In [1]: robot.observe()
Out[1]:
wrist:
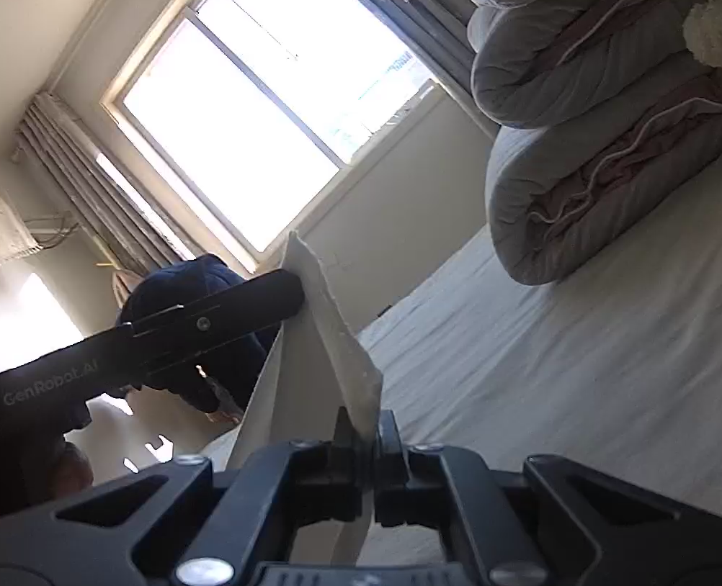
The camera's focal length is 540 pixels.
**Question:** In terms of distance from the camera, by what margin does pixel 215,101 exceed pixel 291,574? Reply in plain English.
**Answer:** I'd say 251 cm.

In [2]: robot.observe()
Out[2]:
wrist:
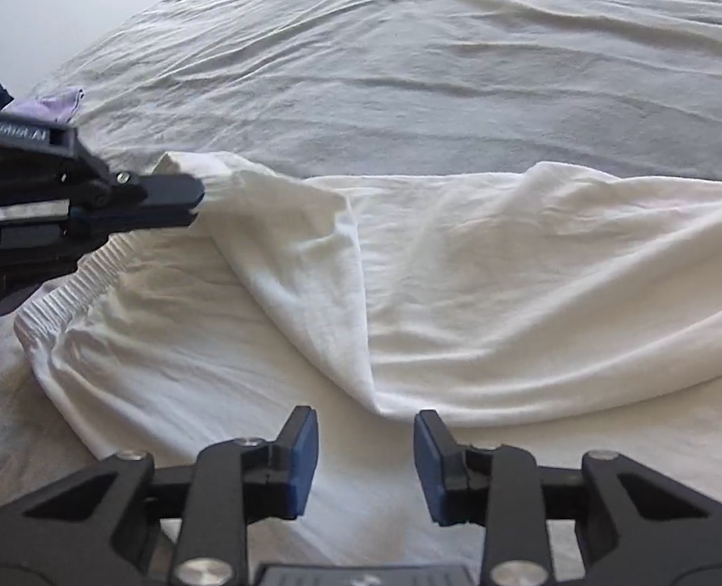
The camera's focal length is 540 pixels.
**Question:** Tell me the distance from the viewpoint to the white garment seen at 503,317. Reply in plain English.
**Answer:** Maybe 20 cm.

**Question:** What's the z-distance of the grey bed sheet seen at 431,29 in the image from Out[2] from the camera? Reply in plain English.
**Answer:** The camera is 42 cm from the grey bed sheet seen at 431,29 in the image from Out[2].

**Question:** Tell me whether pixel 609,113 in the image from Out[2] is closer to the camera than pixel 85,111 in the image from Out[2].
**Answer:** yes

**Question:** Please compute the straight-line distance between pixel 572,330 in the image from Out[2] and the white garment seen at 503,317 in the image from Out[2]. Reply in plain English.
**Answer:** Around 3 cm, point to point.

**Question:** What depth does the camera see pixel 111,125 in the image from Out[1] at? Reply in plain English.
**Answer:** That's 261 cm.

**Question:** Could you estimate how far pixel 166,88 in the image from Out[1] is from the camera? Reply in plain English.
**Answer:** About 261 cm.

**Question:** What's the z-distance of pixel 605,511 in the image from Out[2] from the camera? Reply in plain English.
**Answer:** Around 7 cm.

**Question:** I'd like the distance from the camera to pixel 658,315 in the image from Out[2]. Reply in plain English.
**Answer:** Estimated at 17 cm.

